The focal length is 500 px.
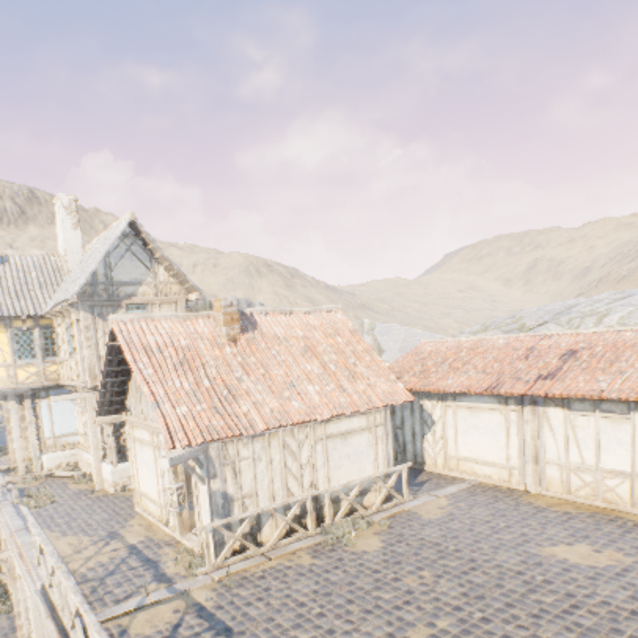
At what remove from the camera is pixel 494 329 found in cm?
3108

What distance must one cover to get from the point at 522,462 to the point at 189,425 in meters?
10.0

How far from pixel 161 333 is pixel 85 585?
6300mm

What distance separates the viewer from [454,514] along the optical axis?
1338 centimetres

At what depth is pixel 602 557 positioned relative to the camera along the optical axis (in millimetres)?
10563

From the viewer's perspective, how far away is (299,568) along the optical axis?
10.5 metres

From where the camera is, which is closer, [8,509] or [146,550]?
[146,550]

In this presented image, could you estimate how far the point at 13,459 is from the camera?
2168 centimetres

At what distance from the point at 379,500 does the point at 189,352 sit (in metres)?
6.61

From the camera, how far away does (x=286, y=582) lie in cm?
986

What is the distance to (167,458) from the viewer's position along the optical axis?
9.55m

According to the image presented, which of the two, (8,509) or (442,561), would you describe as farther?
(8,509)

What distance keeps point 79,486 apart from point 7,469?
237 inches

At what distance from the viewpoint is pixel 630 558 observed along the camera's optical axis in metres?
10.4

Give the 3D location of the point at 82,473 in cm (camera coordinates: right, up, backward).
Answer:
(-993, -651, -1942)

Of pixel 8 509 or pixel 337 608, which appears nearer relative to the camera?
pixel 337 608

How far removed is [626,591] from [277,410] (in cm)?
780

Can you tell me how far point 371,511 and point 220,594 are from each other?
207 inches

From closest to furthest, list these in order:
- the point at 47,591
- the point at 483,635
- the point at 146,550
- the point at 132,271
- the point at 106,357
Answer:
the point at 483,635 < the point at 47,591 < the point at 146,550 < the point at 106,357 < the point at 132,271

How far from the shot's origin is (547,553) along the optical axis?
35.4 ft

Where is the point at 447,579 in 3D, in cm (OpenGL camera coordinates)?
(256, -528, -980)

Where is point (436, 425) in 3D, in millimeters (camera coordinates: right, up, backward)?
(3947, -3765, -17434)

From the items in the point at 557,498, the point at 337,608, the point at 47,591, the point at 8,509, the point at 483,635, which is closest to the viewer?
the point at 483,635
